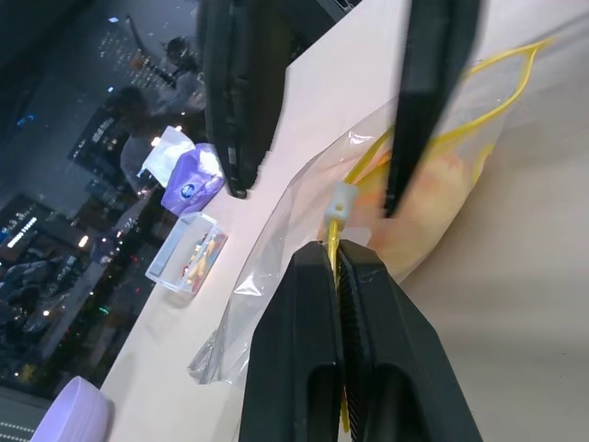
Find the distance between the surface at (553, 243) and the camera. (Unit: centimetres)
15.3cm

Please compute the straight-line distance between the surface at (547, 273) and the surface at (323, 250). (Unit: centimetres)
11.4cm

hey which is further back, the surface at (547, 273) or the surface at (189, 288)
The surface at (189, 288)

